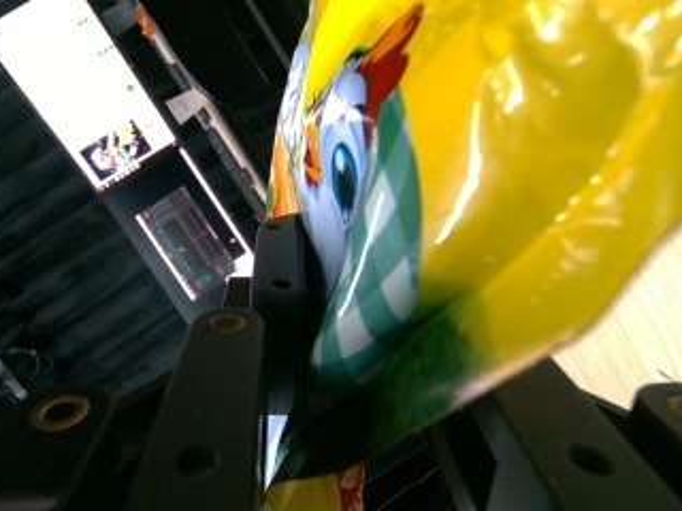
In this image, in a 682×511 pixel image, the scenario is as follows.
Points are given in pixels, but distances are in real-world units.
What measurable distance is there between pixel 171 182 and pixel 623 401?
164.9cm

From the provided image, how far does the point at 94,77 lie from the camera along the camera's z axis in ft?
5.36

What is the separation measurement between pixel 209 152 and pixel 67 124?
53.6 centimetres

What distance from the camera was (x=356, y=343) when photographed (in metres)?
0.07

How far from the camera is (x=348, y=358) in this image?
2.85 inches

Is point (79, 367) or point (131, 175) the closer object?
point (131, 175)

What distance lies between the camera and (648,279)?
35.2 cm

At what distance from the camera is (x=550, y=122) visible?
0.05 meters

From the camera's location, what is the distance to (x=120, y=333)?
2.35 meters

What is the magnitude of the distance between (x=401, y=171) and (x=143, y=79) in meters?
1.90

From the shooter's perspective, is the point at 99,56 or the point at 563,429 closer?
the point at 563,429

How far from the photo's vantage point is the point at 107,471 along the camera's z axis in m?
0.06

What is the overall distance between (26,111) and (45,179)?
1.110 feet

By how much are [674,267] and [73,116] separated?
6.164 ft

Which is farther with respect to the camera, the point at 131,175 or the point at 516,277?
the point at 131,175

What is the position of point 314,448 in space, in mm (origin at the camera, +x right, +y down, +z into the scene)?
(-5, 34, 82)

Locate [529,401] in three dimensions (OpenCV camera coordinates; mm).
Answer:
(27, 21, 68)

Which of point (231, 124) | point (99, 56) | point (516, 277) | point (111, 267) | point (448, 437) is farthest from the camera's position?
point (111, 267)

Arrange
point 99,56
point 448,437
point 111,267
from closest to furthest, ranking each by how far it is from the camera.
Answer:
point 448,437 → point 99,56 → point 111,267

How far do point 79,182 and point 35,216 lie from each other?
0.918 feet

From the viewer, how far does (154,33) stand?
1.09 meters

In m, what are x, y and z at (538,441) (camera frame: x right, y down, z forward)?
(0.025, 0.024, 0.061)

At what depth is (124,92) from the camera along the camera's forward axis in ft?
5.47
